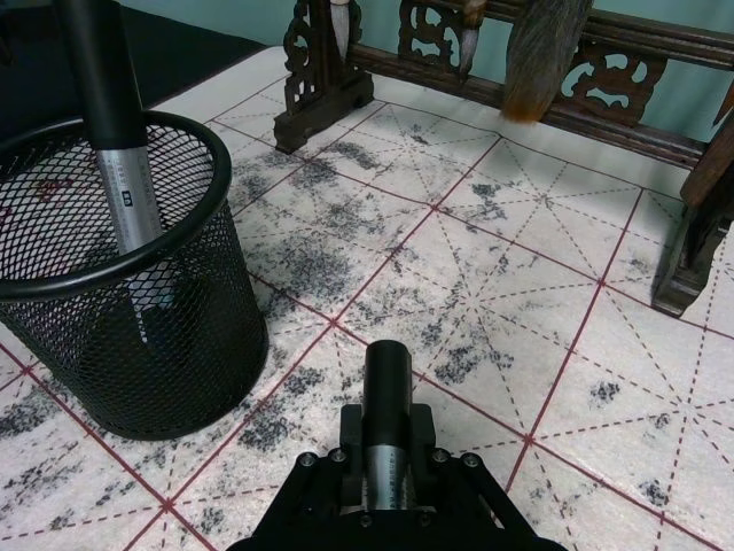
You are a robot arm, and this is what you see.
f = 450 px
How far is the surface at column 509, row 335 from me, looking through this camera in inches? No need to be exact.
~8 inches
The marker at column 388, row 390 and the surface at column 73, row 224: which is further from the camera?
The surface at column 73, row 224
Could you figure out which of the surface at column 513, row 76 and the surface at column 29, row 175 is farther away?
The surface at column 513, row 76
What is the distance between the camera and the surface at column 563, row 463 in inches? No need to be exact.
~7 inches
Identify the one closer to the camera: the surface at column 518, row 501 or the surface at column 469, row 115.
The surface at column 518, row 501
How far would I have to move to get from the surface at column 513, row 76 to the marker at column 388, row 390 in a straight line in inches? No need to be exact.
~6 inches
